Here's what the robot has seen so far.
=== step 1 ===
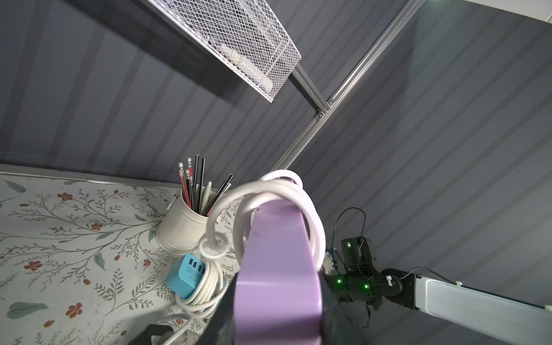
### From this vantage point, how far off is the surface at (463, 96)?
56.8 centimeters

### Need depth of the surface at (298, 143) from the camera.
81.6 centimeters

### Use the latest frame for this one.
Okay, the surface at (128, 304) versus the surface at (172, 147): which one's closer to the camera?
The surface at (128, 304)

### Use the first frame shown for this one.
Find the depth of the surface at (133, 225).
39.2 centimeters

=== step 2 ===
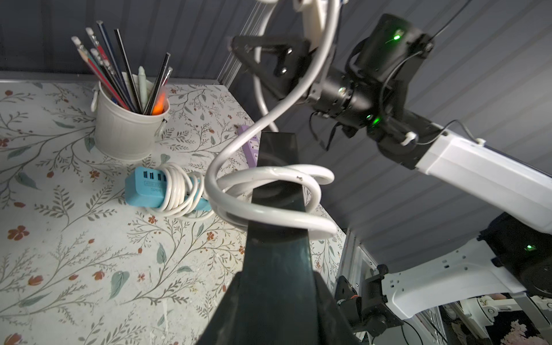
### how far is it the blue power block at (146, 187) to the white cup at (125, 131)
9.7 centimeters

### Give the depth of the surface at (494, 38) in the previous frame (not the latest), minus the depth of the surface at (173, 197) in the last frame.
23.9 centimeters

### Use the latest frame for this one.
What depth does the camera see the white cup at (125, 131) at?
31.2 centimeters

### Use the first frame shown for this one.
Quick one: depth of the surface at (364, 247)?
43.1 centimeters

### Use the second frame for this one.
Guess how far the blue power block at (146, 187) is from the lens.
29.3 centimeters

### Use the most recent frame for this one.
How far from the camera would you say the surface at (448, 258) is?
33.7 centimeters

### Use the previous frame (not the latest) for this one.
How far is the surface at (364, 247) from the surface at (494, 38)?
67.8 centimeters

